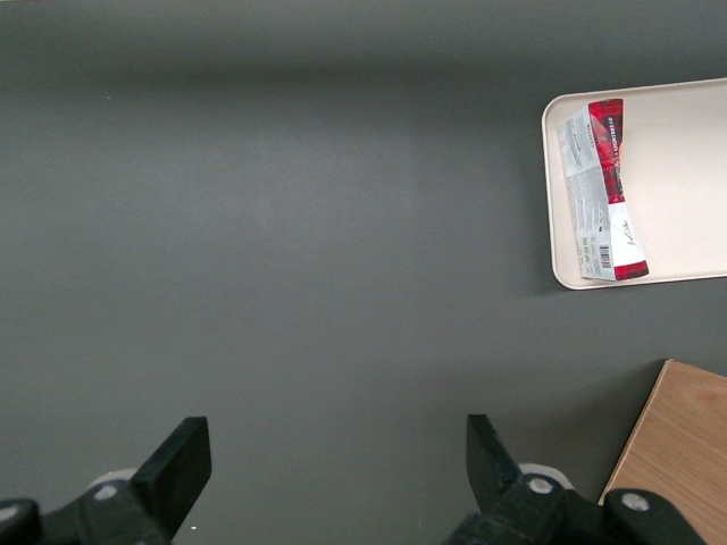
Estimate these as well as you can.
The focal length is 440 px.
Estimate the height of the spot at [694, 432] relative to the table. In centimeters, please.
9.8 cm

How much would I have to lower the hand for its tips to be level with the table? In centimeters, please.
46.3 cm

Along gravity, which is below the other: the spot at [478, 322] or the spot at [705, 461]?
the spot at [478, 322]

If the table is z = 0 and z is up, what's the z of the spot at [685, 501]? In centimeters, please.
12.7 cm

